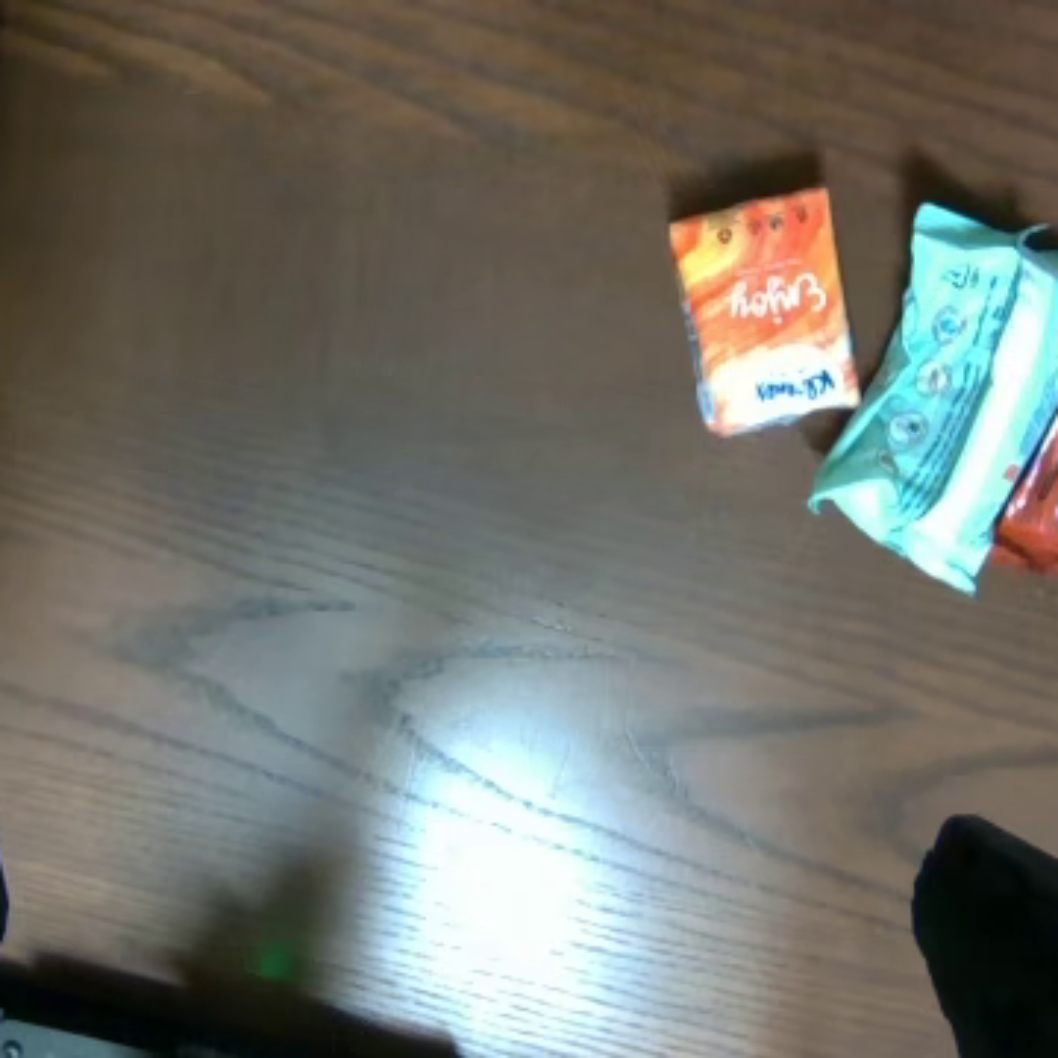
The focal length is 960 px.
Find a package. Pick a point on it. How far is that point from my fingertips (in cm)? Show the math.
Where the fingertips would meet: at (447, 867), depth ≈ 9.5 cm
Package: at (759, 268), depth ≈ 31.4 cm
Ahead = object depth - fingertip depth = 31.4 - 9.5 = 21.9 cm
Right of the fingertips ≈ 10.1 cm
Down from the fingertips ≈ -12.0 cm
Distance = √(ahead² + right² + down²) = √(21.9² + 10.1² + (-12.0)²) = 26.9 cm
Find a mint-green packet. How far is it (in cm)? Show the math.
Position in the image: (1009, 307)
Opposite edges: (904, 552), (1025, 234)
Size in pixels = √((1025 - 904)² + (552 - 234)²) = 340 px
Physical size ≈ 11.1 cm
Depth = focal length · physical size / size in pixels = 960 · 11.1 / 340 = 31.3 cm
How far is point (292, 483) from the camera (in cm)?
37.9
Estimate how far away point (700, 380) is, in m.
0.33
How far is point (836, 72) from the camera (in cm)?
33.2
